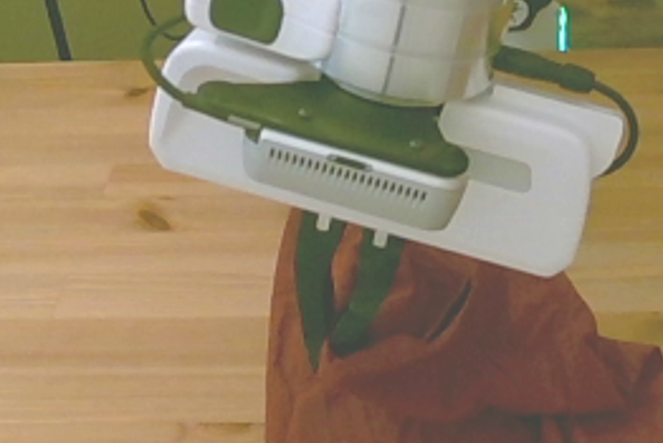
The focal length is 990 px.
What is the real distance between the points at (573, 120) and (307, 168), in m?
0.119
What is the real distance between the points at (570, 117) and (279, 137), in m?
0.128
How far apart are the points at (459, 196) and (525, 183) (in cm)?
3.0
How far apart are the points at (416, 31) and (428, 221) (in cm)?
10.1
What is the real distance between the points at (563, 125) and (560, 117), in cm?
0.3
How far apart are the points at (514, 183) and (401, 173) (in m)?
0.050
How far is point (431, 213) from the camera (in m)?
0.441
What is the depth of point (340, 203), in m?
0.450
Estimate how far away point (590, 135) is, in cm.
42.3
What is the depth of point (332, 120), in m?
0.435
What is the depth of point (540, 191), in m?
0.424
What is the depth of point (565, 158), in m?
0.415
